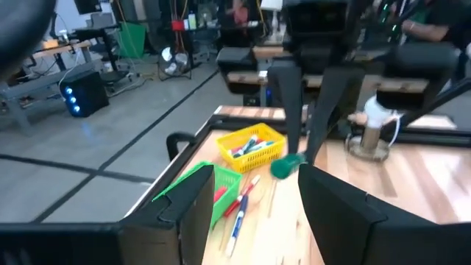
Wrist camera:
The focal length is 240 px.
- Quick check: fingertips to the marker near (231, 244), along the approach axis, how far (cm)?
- 22.8 cm.
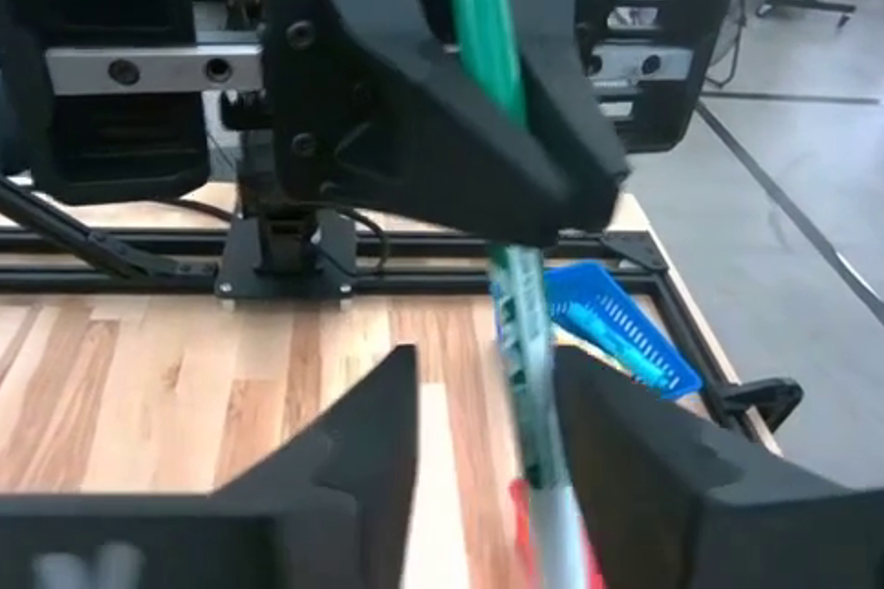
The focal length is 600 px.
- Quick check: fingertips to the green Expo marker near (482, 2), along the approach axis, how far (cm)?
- 3.1 cm.
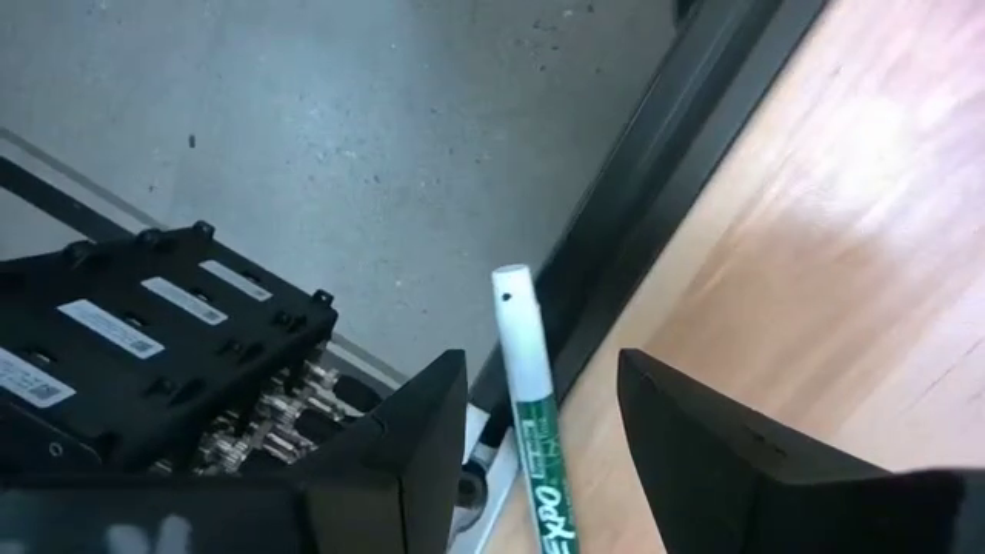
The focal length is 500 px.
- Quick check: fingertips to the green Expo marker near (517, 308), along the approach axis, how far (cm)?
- 0.8 cm.
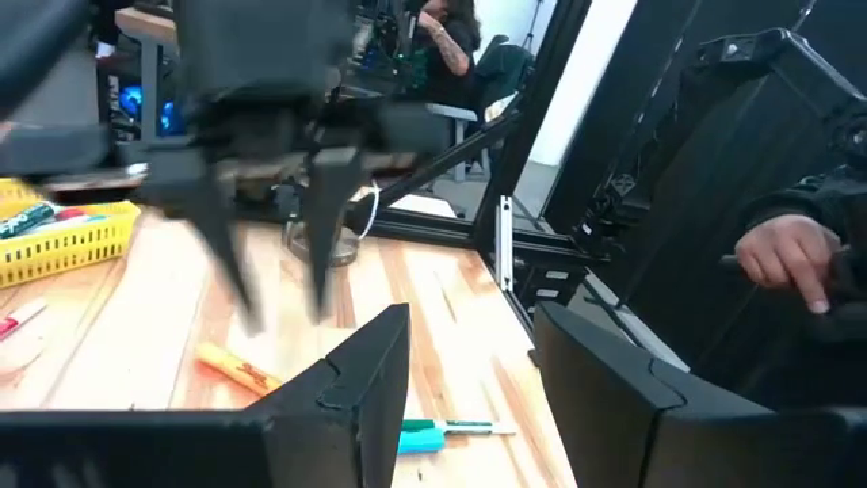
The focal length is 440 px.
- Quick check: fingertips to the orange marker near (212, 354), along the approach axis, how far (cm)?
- 24.1 cm.
